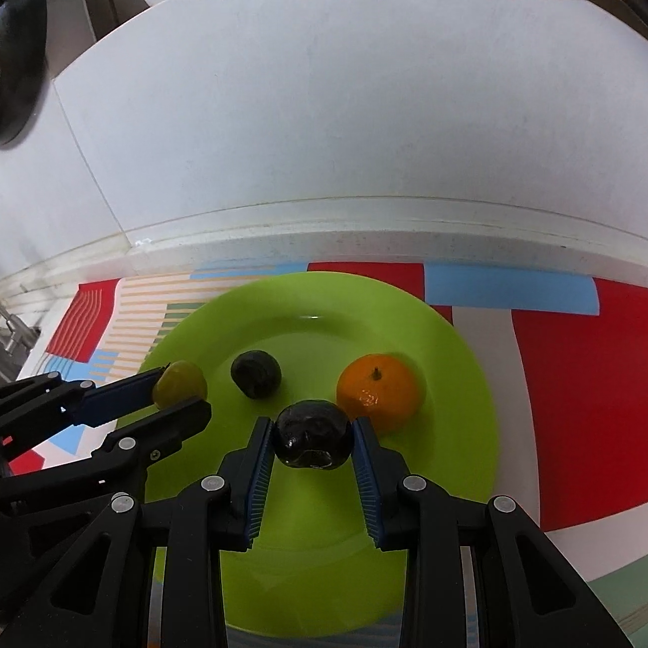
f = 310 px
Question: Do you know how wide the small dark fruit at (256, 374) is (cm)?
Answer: It's about 3.0 centimeters across.

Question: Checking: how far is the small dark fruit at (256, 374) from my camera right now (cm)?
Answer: It's roughly 16.5 centimeters from the lens.

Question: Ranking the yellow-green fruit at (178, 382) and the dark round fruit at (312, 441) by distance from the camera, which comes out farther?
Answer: It's the yellow-green fruit.

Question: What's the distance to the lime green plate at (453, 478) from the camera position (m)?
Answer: Estimated at 0.123 meters.

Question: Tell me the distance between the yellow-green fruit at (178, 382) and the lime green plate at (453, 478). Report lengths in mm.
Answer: Straight line: 141 millimeters.

